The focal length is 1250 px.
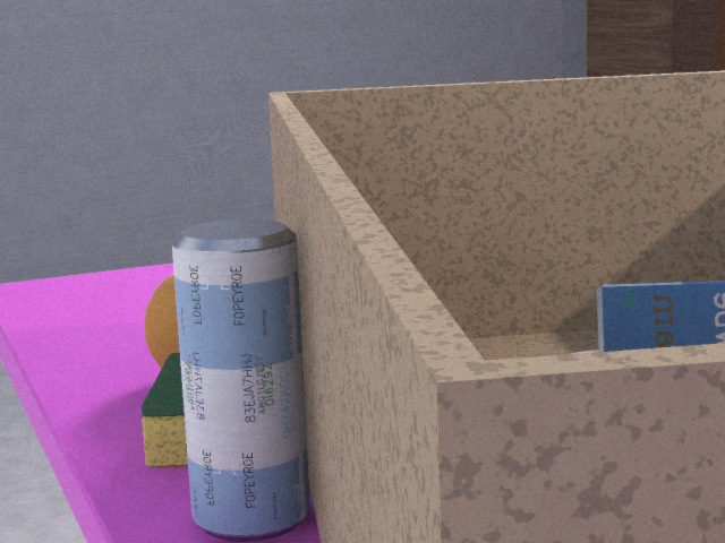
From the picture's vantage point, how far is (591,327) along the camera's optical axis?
834 millimetres

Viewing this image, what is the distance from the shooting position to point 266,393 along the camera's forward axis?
52.5cm

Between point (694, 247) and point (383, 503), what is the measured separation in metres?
0.585

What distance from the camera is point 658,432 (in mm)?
210

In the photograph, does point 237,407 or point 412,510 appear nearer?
point 412,510

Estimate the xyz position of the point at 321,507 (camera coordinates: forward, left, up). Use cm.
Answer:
(52.2, 1.7, -9.9)

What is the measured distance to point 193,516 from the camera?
553mm

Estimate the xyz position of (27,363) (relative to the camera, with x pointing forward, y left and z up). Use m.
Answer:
(0.818, 0.219, -0.061)

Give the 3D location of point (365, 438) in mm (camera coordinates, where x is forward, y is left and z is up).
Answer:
(323, -1, -43)

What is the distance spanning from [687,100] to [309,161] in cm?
41.6

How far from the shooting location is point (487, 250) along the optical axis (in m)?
0.814

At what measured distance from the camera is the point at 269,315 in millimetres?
519

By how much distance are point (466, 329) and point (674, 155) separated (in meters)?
0.178

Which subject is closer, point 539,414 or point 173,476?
point 539,414

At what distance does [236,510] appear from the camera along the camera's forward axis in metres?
0.534

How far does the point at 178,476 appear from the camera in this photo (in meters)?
0.617

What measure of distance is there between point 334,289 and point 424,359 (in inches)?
6.78

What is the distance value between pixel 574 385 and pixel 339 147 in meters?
0.591

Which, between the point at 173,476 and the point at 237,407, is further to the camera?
the point at 173,476

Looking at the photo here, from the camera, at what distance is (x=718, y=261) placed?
0.835 m

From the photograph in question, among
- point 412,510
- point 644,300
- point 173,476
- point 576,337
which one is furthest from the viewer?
point 576,337

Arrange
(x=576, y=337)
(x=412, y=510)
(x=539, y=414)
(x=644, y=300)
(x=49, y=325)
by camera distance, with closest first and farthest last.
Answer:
(x=539, y=414), (x=412, y=510), (x=644, y=300), (x=576, y=337), (x=49, y=325)

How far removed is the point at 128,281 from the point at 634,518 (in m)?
0.864
